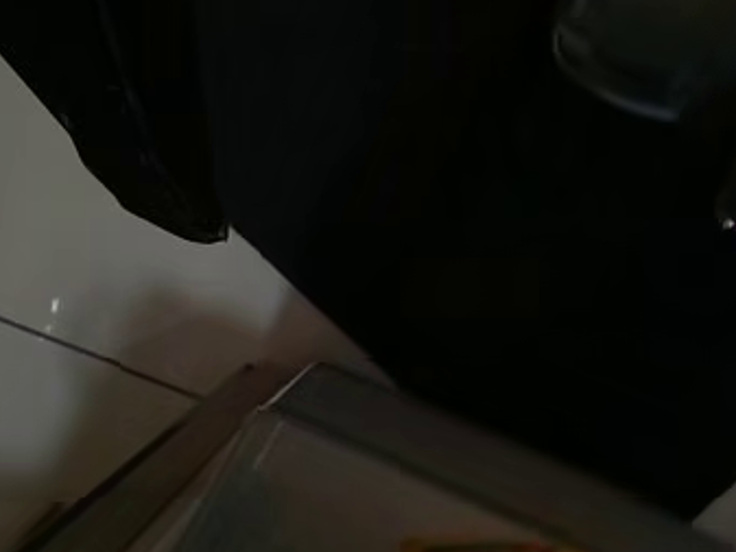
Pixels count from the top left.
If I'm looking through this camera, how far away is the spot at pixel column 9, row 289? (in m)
0.705
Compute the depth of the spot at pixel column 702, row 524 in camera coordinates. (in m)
0.666
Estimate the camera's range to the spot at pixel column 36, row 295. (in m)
0.703
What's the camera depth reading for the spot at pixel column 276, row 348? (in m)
0.688
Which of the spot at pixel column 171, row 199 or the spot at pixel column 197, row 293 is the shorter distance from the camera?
spot at pixel column 171, row 199
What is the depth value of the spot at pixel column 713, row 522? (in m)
0.665
